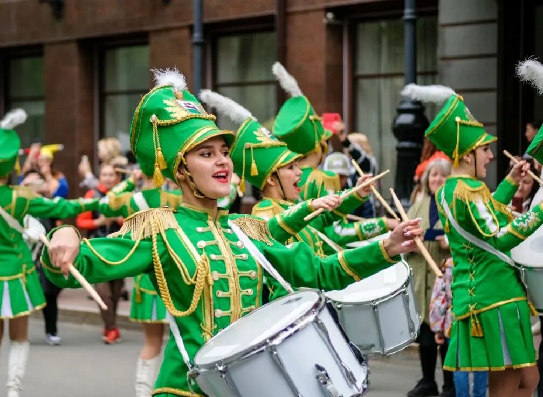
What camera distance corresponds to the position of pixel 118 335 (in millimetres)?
10969

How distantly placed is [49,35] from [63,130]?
1656 millimetres

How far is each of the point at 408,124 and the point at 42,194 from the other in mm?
4522

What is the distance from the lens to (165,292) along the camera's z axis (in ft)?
13.5

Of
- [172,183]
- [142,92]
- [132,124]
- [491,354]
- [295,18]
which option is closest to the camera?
[132,124]

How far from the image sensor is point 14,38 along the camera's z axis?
1917 centimetres

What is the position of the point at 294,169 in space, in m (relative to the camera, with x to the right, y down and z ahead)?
(0.15, -0.18, 6.83)

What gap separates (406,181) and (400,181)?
2.3 inches

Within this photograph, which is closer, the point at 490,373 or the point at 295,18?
the point at 490,373

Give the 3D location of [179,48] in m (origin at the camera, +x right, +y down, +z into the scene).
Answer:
(-1.39, -2.27, 16.36)

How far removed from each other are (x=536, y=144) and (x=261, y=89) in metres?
10.5

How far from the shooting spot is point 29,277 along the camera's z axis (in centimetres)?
852

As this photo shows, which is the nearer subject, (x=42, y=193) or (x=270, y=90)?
(x=42, y=193)

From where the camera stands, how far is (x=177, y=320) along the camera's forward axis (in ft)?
13.5

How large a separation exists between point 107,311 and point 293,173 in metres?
4.70

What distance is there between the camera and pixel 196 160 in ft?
13.7

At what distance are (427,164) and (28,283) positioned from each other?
3.25 metres

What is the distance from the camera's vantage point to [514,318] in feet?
20.7

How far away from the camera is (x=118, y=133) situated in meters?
18.2

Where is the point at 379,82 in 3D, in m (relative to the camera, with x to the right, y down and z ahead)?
(1.46, -1.57, 14.61)

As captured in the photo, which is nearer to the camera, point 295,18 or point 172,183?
point 172,183

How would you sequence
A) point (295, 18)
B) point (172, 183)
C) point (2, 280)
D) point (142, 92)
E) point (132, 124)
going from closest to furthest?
1. point (132, 124)
2. point (2, 280)
3. point (172, 183)
4. point (295, 18)
5. point (142, 92)

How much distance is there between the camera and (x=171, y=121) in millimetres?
4188
